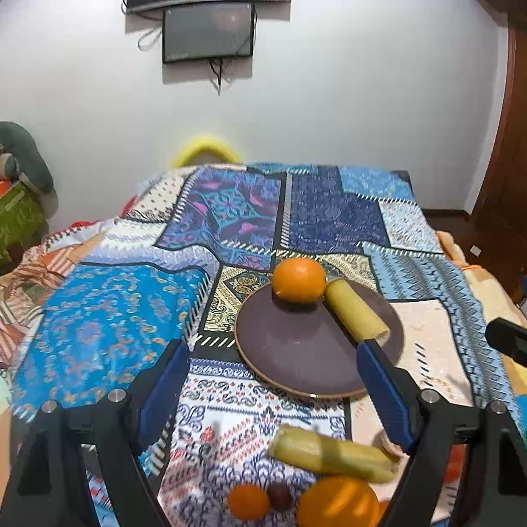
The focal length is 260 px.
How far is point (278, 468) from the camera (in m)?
0.182
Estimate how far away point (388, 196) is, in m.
0.542
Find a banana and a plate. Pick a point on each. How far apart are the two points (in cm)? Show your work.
Banana: pixel (356, 312), depth: about 27.8 cm
Plate: pixel (273, 344), depth: about 27.7 cm
Difference in the image plane: about 9.8 cm
Depth difference = 27.8 - 27.7 = 0.1 cm
Straight-line distance = sqrt(difference in the image plane^2 + depth difference^2) = sqrt(9.8^2 + 0.1^2) = 9.8 cm
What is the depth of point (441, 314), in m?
0.314
